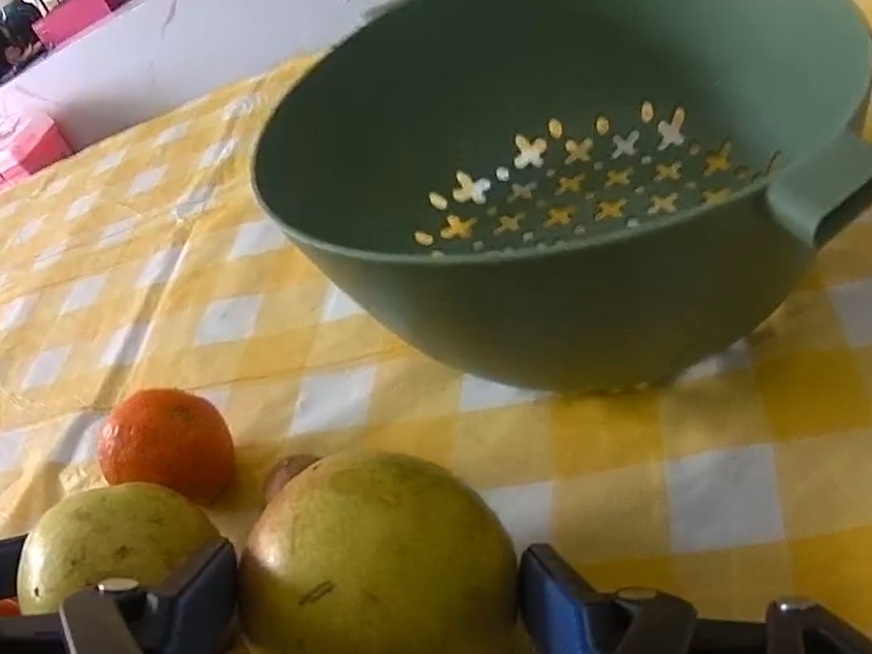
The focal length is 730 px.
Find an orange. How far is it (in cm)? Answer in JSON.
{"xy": [167, 437], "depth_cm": 22.9}
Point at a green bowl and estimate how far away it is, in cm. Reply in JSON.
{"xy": [571, 167], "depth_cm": 28.3}
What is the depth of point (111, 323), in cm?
35.7
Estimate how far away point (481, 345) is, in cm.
18.4
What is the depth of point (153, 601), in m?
0.10
